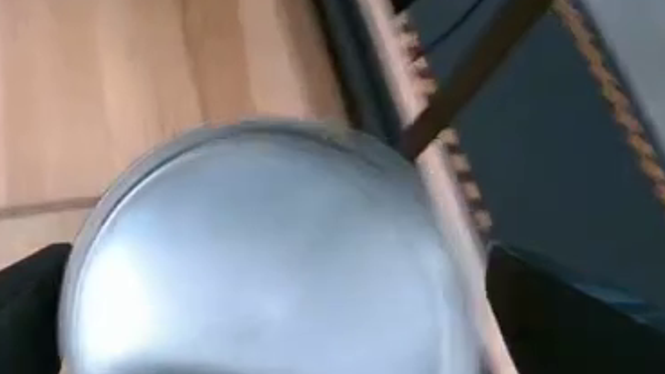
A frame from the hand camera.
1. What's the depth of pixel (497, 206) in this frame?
Roughly 122.6cm.
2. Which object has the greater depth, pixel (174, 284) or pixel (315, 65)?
Probably pixel (315, 65).
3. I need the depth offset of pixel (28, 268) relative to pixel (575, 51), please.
-136.3cm, approximately.
